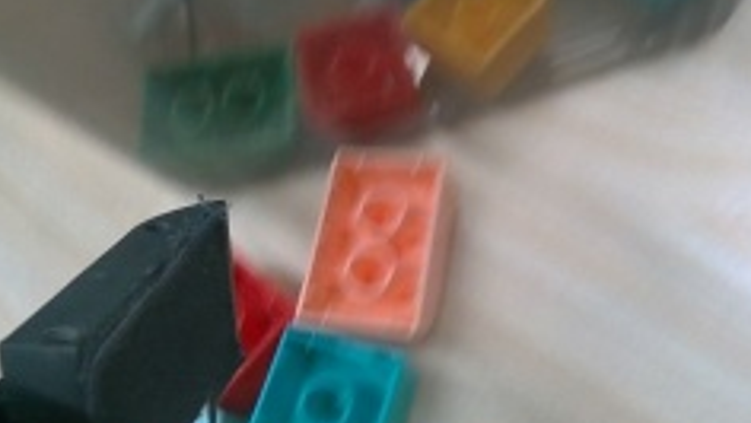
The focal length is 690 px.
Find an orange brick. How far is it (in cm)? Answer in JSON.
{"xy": [380, 243], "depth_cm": 18.1}
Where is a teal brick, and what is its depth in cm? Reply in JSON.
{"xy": [332, 408], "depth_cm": 17.0}
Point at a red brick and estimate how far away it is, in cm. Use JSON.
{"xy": [256, 319], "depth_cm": 18.0}
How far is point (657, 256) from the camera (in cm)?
18.9
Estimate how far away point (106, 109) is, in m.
0.166
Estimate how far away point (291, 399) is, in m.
0.171
